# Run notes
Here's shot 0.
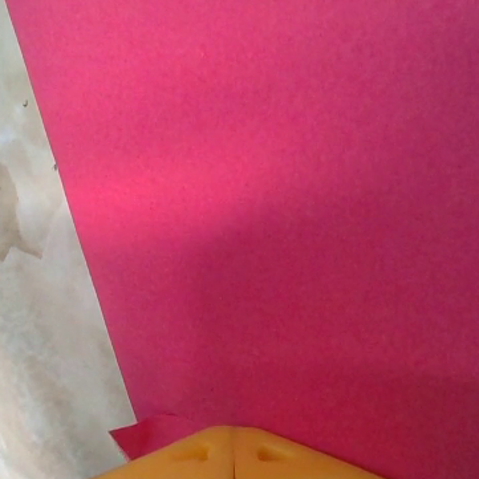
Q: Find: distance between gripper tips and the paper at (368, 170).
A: 5.8 cm
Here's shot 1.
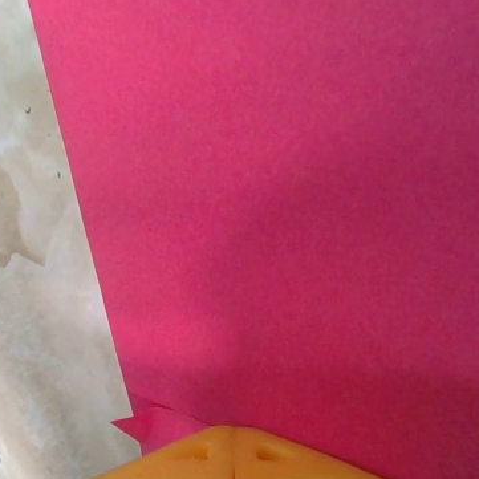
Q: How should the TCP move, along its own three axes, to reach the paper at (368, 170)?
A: Right 1.5 cm, up 5.5 cm, back 1.1 cm
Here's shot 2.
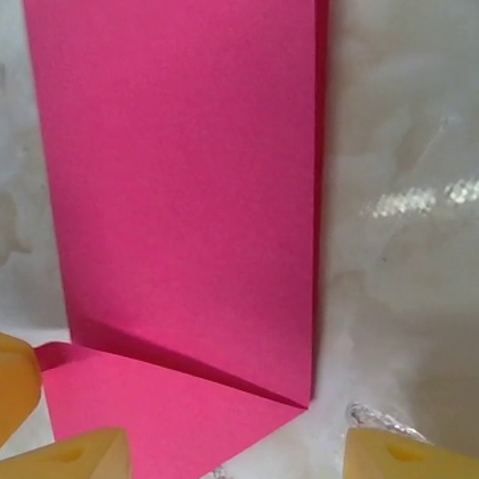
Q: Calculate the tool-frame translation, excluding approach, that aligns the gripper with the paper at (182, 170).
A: Left 1.3 cm, up 3.7 cm
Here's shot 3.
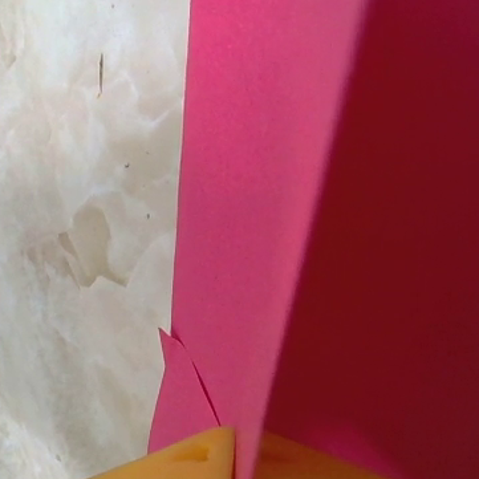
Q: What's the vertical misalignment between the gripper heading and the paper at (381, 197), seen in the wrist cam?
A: Up 4.6 cm
